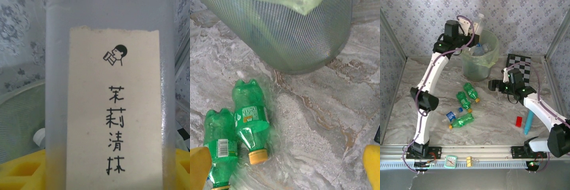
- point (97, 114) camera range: 5 cm
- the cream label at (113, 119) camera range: 5 cm
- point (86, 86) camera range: 6 cm
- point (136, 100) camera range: 5 cm
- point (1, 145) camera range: 23 cm
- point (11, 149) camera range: 25 cm
